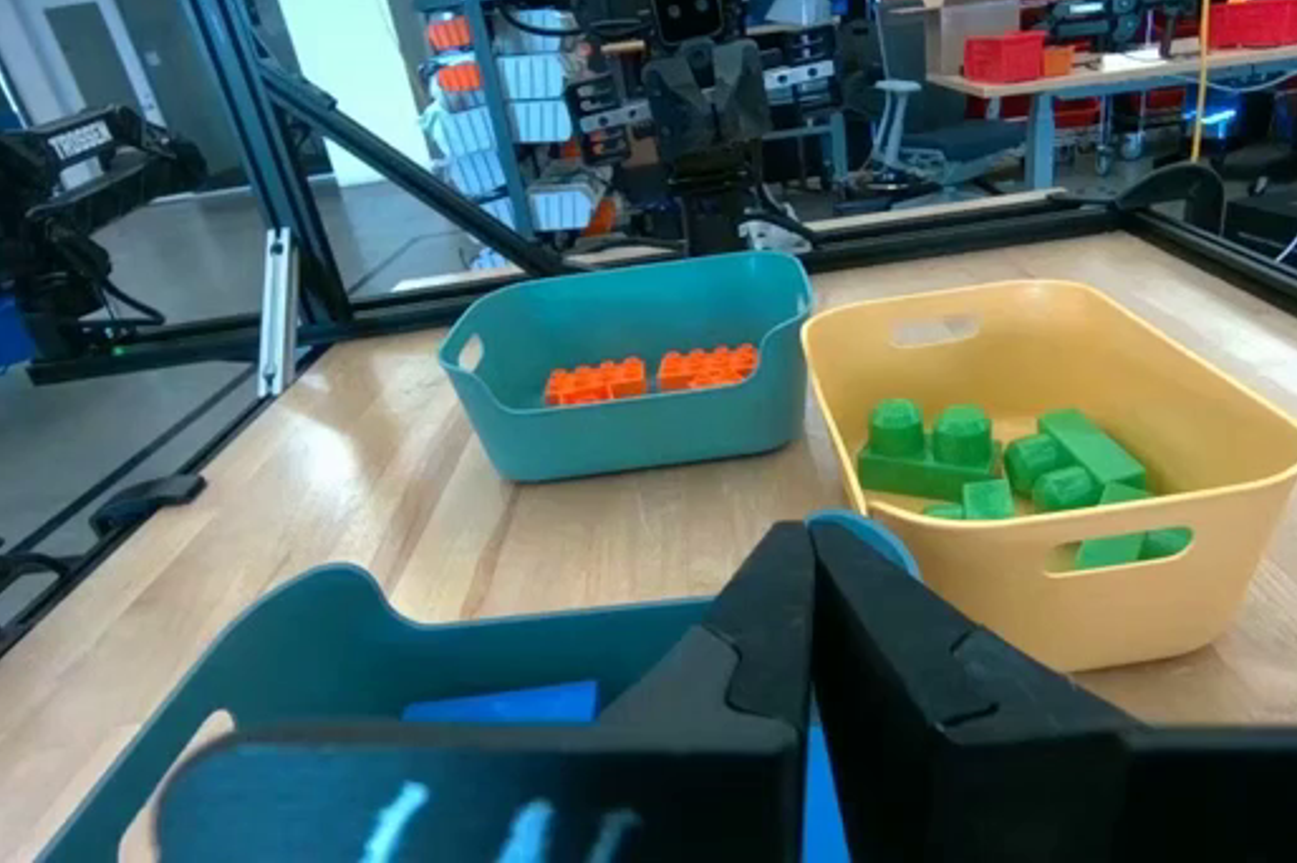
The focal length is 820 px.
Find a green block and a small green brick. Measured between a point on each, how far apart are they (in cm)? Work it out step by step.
Green block: pixel (1066, 425), depth: about 36.1 cm
Small green brick: pixel (1066, 488), depth: about 33.2 cm
Gap in the image plane: about 2.8 cm
Depth gap = 36.1 - 33.2 = 2.9 cm
Straight-line distance = sqrt(gap in the image plane^2 + depth gap^2) = sqrt(2.8^2 + 2.9^2) = 4.0 cm
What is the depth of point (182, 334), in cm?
75.1
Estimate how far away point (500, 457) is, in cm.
43.4
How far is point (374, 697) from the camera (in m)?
0.27
